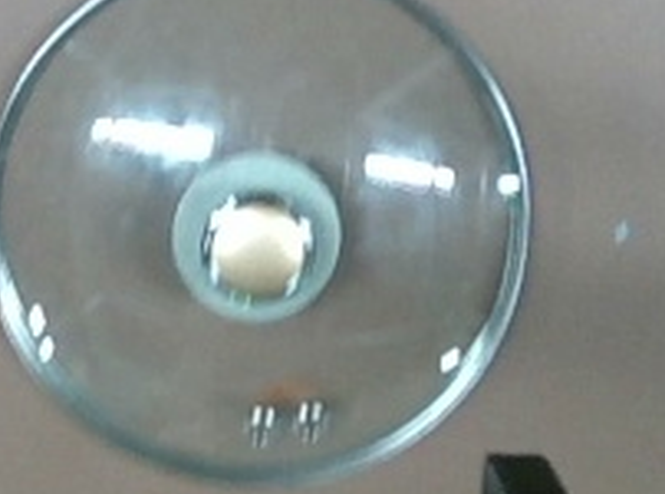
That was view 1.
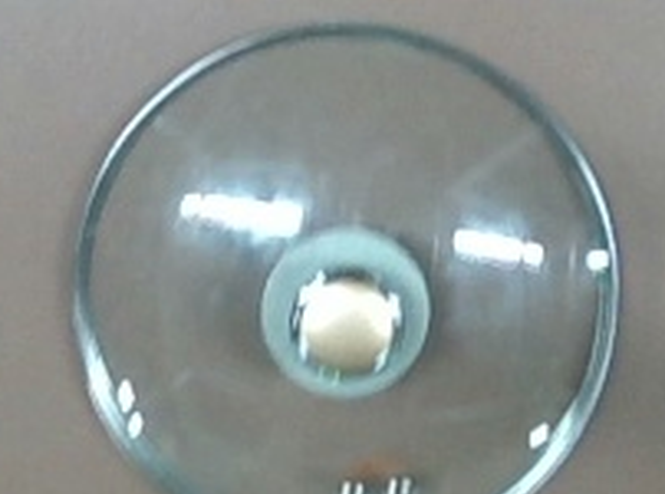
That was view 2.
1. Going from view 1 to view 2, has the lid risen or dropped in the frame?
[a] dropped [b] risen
a
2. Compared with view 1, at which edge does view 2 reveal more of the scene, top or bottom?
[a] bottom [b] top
b
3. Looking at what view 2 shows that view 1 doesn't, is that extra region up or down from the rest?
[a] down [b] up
b
